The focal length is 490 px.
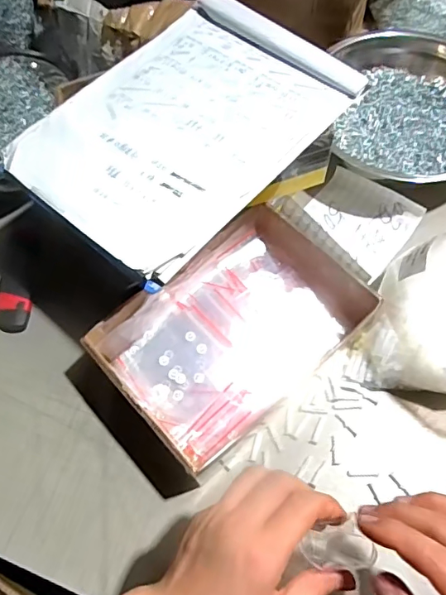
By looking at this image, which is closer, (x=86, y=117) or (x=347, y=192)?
(x=86, y=117)

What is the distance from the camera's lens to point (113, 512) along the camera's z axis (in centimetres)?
47.0

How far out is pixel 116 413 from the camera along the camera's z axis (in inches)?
19.82

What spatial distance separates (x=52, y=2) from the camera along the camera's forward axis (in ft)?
1.936

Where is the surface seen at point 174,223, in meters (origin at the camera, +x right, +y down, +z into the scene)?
(-0.042, -0.064, 0.421)

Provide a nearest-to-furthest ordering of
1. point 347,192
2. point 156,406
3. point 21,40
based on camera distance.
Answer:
point 156,406
point 347,192
point 21,40

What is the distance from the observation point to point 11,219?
622 millimetres

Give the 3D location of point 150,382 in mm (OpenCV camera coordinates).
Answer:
(-76, 89, 502)

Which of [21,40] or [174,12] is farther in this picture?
[21,40]

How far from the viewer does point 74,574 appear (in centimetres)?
44.6

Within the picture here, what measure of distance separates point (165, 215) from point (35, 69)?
0.407m

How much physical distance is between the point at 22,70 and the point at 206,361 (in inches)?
19.22

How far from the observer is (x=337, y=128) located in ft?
2.085

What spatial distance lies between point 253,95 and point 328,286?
0.213 metres

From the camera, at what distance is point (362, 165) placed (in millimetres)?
597

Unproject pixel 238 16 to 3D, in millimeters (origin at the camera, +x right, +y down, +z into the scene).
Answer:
(17, -304, 534)

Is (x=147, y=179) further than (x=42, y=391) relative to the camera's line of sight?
No

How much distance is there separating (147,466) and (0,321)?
24.1 cm

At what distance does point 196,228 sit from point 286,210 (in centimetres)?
14.4

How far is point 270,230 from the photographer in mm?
561

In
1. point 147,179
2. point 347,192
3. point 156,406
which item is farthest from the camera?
point 347,192

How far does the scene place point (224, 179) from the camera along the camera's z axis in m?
0.444

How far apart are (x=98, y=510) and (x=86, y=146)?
35.3 centimetres
